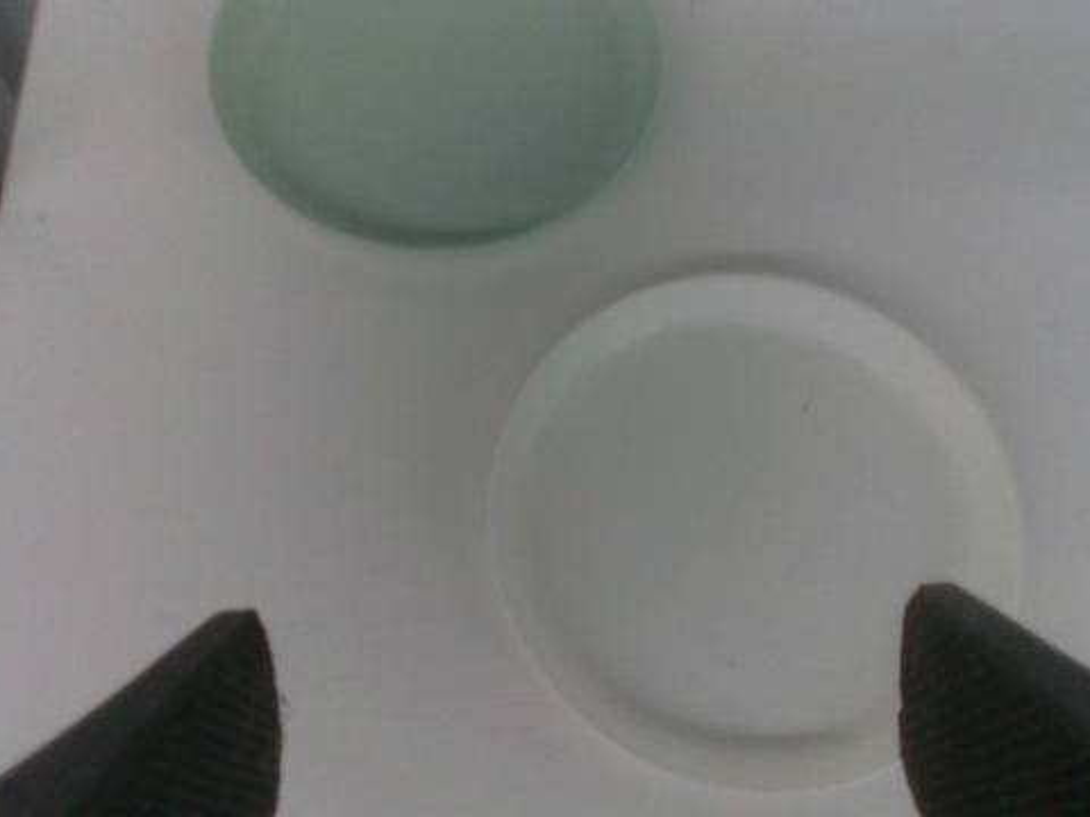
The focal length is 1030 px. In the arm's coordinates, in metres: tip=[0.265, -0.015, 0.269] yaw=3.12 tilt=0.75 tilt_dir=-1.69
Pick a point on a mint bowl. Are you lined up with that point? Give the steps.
Mint bowl: at (432, 103)
Where the gripper would land, going straight down: (523, 771)
Error right in the picture ≈ -0.037 m
Error up in the picture ≈ 0.274 m
Picture right, in the arm's axes = (cos(yaw), sin(yaw)) = (cos(3.12), sin(3.12)) = (-1.000, 0.022)
Picture up, in the arm's axes = (-sin(yaw), cos(yaw)) = (-0.022, -1.000)
Move = error right * picture right + error up * picture up = -0.037 * (-1.000, 0.022) + 0.274 * (-0.022, -1.000) = (0.031, -0.275) m
Goal = tip + move = (0.265, -0.015) + (0.031, -0.275) = (0.296, -0.290) m
Length of the move = sqrt(0.031^2 + (-0.275)^2) = 0.277 m
Lined up (within 0.02 m)? 0.277 >= 0.02, so no
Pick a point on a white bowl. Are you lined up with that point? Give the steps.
White bowl: at (757, 523)
Where the gripper would land, going straight down: (523, 771)
Error right in the picture ≈ 0.088 m
Error up in the picture ≈ 0.085 m
Picture right, in the arm's axes = (cos(yaw), sin(yaw)) = (cos(3.12), sin(3.12)) = (-1.000, 0.022)
Picture up, in the arm's axes = (-sin(yaw), cos(yaw)) = (-0.022, -1.000)
Move = error right * picture right + error up * picture up = 0.088 * (-1.000, 0.022) + 0.085 * (-0.022, -1.000) = (-0.090, -0.083) m
Goal = tip + move = (0.265, -0.015) + (-0.090, -0.083) = (0.175, -0.098) m
Length of the move = sqrt((-0.090)^2 + (-0.083)^2) = 0.122 m
Lined up (within 0.02 m)? 0.122 >= 0.02, so no
